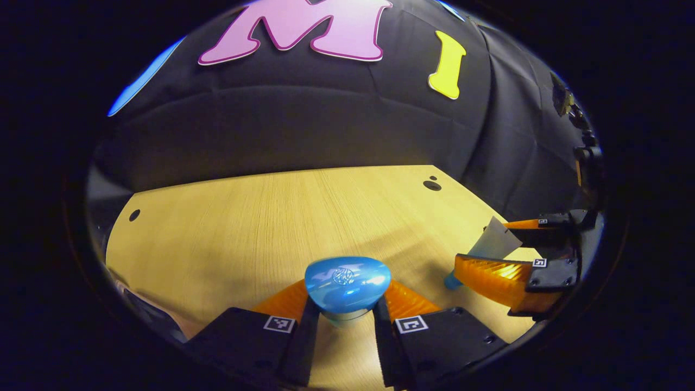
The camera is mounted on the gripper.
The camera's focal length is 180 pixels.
From the viewpoint of this photo, the pale wooden counter at x=282, y=217 is 304 mm away.
From the viewpoint of this photo, the upright blue-capped bottle at x=347, y=283 is 91 mm away.
From the viewpoint of this photo, the point at x=286, y=317 is 71 mm away.
From the viewpoint of this photo, the point at x=340, y=131 is 390 mm away.
